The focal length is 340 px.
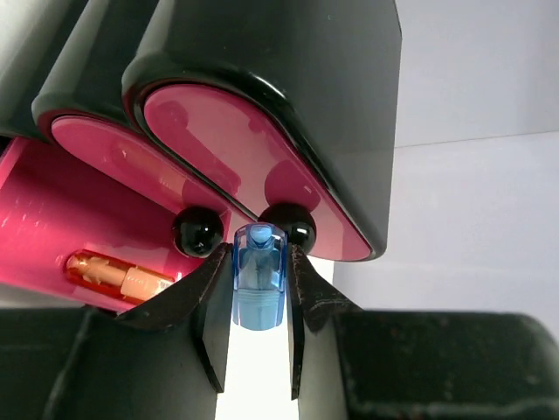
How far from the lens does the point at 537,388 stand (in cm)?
2.9

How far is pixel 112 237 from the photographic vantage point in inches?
9.54

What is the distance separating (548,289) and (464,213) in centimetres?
16.9

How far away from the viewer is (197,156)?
0.145 meters

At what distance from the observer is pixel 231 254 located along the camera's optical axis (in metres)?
0.132

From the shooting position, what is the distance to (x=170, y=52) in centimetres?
10.4

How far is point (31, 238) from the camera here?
0.650ft

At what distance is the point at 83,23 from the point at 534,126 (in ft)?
2.137

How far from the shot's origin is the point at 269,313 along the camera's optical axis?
13.4 centimetres

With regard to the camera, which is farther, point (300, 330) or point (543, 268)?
point (543, 268)

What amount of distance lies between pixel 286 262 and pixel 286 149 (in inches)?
1.73

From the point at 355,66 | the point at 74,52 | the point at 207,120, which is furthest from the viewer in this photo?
the point at 355,66

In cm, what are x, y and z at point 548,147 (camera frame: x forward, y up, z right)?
(57.7, 11.2, 46.9)

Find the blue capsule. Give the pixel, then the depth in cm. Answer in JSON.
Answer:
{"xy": [258, 272], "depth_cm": 13.1}

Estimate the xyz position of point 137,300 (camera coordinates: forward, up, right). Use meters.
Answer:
(0.245, -0.062, -0.097)

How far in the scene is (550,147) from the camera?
0.575 m

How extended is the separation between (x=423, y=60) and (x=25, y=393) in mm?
526
